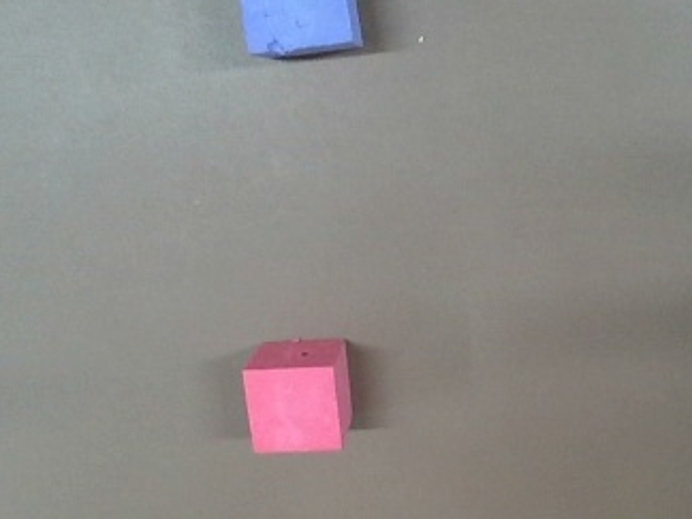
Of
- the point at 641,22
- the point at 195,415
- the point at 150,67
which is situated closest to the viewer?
the point at 641,22

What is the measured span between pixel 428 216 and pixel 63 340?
0.906 ft

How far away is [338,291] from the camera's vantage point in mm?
583

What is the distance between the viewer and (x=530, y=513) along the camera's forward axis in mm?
598

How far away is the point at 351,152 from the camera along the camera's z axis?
1.849ft

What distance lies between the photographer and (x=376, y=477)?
607mm

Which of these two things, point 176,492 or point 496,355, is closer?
point 496,355

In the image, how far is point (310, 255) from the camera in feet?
1.905

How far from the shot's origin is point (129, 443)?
62.4cm

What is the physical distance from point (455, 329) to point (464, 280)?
0.036 m

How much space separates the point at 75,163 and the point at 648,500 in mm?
471

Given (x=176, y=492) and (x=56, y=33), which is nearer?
(x=56, y=33)

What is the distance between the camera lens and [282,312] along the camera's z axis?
1.938 feet

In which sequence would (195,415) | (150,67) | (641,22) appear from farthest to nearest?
(195,415)
(150,67)
(641,22)

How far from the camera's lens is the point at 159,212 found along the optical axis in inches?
23.13

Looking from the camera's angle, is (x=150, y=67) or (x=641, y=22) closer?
(x=641, y=22)

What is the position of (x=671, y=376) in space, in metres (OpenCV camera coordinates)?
(0.232, 0.083, 0.565)

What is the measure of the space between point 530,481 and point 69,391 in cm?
34.5

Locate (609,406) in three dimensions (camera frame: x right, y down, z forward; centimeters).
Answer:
(19.0, 10.6, 57.5)

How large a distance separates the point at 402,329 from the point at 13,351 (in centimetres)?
28.1

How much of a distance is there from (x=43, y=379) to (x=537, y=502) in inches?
14.72

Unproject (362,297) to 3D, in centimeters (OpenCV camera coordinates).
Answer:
(1.2, 2.7, 58.2)

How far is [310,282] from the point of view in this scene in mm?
584
